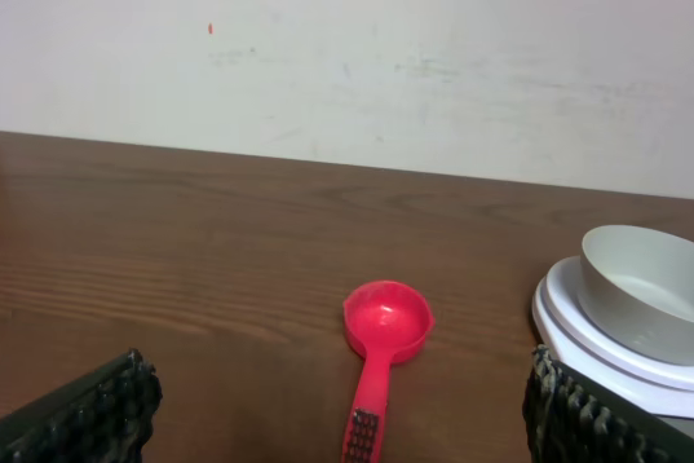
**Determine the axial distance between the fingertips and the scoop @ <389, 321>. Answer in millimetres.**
190

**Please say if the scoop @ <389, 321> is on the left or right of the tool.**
right

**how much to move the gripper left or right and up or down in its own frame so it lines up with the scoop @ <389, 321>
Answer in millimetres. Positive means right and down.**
[34, 130]

